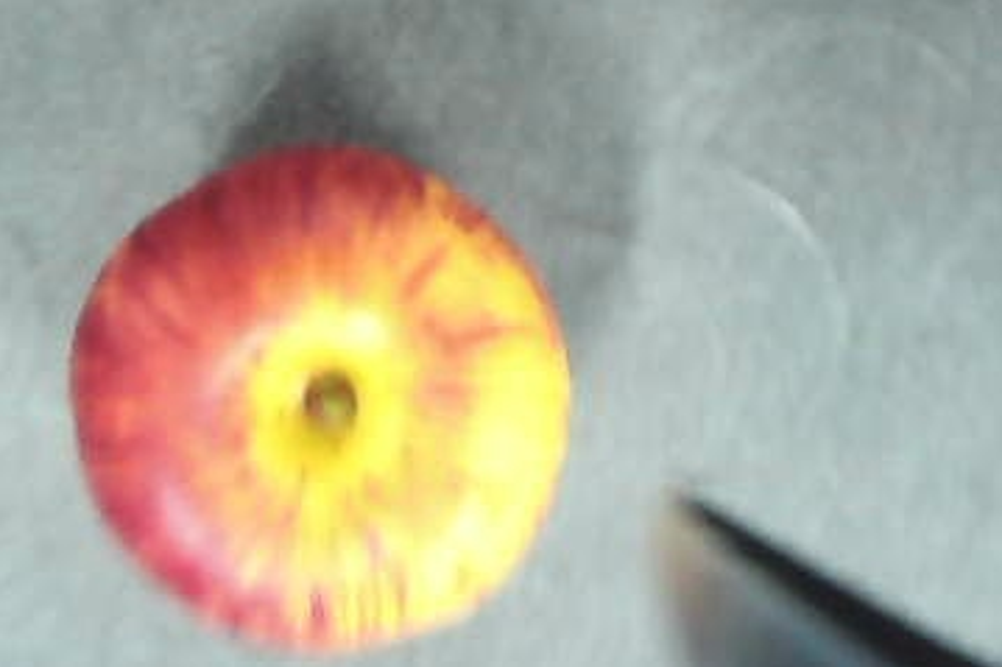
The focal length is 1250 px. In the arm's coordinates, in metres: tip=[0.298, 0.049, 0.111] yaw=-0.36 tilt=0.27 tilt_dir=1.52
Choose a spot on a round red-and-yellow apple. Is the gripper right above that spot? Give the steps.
Round red-and-yellow apple: at (322, 364)
Spot straight below the gripper: (345, 432)
Gap right in the picture ~ -0.004 m
Gap up in the picture ~ 0.009 m
Picture right, in the arm's axes = (cos(yaw), sin(yaw)) = (cos(-0.36), sin(-0.36)) = (0.936, -0.352)
Picture up, in the arm's axes = (-sin(yaw), cos(yaw)) = (0.352, 0.936)
Move = gap right * picture right + gap up * picture up = -0.004 * (0.936, -0.352) + 0.009 * (0.352, 0.936) = (-0.001, 0.010) m
Target = tip + move = (0.298, 0.049) + (-0.001, 0.010) = (0.297, 0.059) m
Distance to move = sqrt((-0.001)**2 + 0.010**2) = 0.010 m
Lined up (within 0.02 m)? 0.010 < 0.02, so yes
